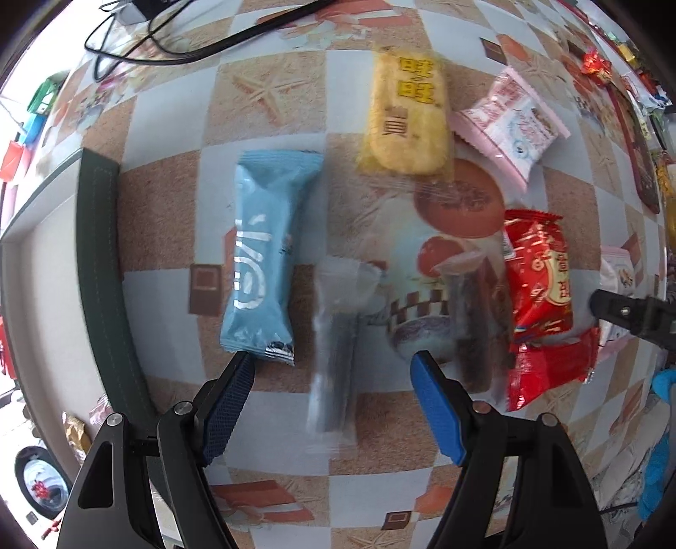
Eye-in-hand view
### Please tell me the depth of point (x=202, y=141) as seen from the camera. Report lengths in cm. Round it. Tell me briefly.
The z-distance from the camera to point (x=202, y=141) is 9 centimetres.

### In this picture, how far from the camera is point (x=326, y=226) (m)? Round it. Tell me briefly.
Point (x=326, y=226) sits 0.10 metres from the camera.

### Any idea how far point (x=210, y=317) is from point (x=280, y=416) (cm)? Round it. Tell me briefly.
As the crow flies, point (x=210, y=317) to point (x=280, y=416) is 5 centimetres.

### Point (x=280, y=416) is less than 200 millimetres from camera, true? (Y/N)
Y.

